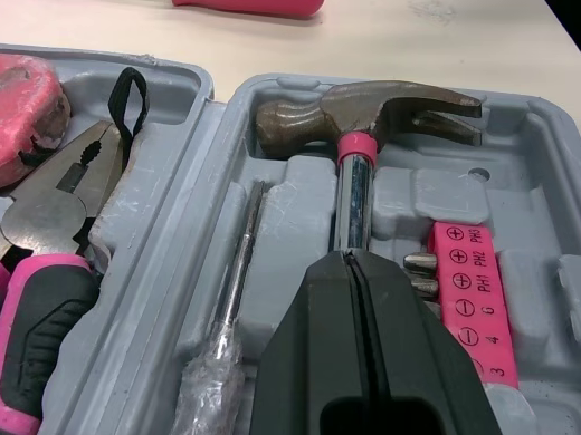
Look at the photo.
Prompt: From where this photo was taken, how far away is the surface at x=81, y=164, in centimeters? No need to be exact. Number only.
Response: 14

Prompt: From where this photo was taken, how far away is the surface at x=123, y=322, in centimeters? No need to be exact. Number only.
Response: 10

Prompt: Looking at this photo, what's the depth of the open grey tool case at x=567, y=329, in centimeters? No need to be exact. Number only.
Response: 10

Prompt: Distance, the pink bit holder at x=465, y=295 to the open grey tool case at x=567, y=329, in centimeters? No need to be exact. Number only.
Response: 3

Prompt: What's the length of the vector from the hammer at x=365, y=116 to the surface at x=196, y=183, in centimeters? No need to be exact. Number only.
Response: 6

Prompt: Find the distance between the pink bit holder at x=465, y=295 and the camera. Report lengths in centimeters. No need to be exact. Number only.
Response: 11

